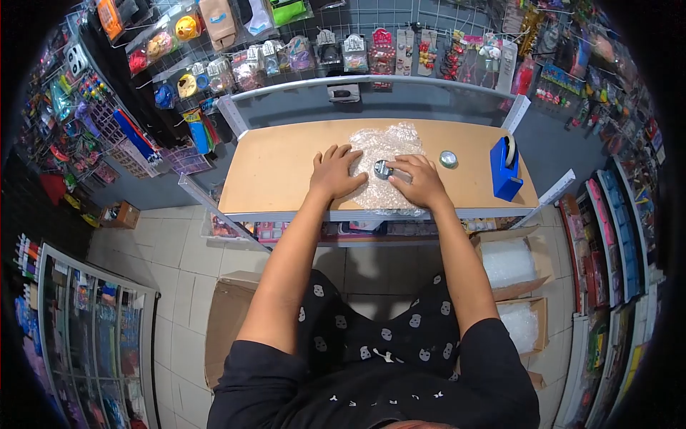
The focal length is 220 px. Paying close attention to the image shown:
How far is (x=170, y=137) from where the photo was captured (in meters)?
0.774

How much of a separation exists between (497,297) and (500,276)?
8.9 centimetres

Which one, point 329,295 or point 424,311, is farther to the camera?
point 329,295

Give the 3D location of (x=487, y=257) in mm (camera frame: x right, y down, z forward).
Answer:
(516, 134, 611)

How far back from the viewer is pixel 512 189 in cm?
40.3

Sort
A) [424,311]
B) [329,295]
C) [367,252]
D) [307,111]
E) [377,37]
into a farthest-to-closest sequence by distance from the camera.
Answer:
[367,252] > [307,111] > [329,295] > [424,311] > [377,37]

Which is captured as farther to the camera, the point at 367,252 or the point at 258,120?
the point at 367,252

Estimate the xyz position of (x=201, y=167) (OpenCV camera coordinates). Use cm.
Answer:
(-74.3, -28.2, 103.3)

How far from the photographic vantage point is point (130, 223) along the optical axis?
1452mm

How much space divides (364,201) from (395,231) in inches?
9.21

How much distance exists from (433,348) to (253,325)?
469 mm

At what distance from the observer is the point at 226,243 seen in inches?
50.34

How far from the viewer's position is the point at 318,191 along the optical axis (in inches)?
17.64

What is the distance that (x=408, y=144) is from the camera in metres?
0.533

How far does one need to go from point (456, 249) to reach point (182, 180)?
58.7cm

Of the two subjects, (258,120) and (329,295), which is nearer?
(329,295)

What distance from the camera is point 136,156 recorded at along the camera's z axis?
84.7 cm

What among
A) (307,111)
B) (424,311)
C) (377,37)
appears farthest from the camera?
(307,111)

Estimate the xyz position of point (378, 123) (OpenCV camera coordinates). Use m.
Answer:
(0.118, -0.265, 0.571)

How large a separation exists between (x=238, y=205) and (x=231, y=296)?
1.586 feet

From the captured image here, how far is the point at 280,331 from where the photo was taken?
280 mm

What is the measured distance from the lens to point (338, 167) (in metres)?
0.479

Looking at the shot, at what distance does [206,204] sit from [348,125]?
1.414ft
